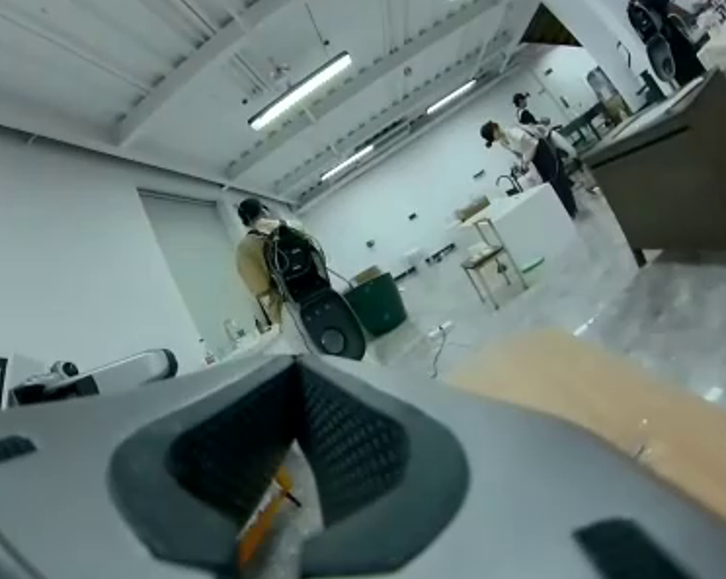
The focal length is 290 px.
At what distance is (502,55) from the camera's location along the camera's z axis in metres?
3.824

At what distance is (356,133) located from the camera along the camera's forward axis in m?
4.224

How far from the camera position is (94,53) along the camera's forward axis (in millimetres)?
911

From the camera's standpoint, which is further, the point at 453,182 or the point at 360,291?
the point at 453,182

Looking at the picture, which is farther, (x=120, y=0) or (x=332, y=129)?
(x=332, y=129)

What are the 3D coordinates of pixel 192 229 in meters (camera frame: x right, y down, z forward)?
(-1.814, -0.583, 2.767)

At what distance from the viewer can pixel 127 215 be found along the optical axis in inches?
68.18

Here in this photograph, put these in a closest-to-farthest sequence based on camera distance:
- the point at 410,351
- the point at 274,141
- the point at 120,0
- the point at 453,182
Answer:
the point at 120,0
the point at 410,351
the point at 274,141
the point at 453,182

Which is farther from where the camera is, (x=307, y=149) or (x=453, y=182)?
(x=453, y=182)

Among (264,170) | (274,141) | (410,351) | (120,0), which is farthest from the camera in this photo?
(264,170)

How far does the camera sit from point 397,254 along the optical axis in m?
4.958

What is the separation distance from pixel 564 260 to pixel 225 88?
3.208m

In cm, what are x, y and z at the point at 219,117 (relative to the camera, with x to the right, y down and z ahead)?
(-134.7, -160.6, 225.5)

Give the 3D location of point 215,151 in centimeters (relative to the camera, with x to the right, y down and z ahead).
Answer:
(-163.9, -151.4, 277.0)

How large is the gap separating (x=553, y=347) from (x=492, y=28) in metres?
4.673

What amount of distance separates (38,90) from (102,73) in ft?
1.480

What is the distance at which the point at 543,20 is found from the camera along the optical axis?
3200mm

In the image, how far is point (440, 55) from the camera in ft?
10.876

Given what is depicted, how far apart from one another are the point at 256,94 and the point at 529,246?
2896 millimetres

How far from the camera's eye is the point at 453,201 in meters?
4.675

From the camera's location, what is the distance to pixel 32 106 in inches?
34.38

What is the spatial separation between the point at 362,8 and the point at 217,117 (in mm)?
1729

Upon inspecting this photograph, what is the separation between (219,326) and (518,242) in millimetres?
2777
